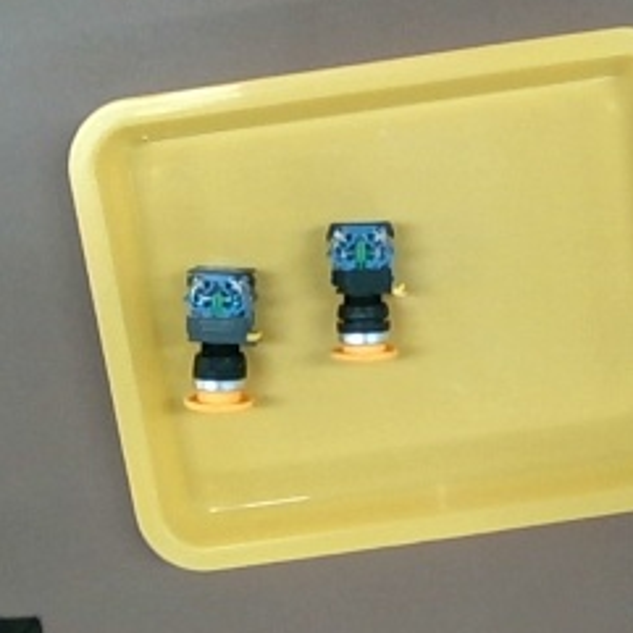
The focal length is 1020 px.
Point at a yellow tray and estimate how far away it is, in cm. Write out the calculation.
Location: (552, 387)
Edges: (371, 63), (440, 536)
Size in the image = sqrt((440 - 371)**2 + (536 - 63)**2) = 478 px
Actual size ~ 26.5 cm
Depth = focal length * actual size / size in the image = 1020 * 26.5 / 478 = 56.5 cm
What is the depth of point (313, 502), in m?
0.595
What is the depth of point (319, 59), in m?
0.558
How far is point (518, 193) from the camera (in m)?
0.571
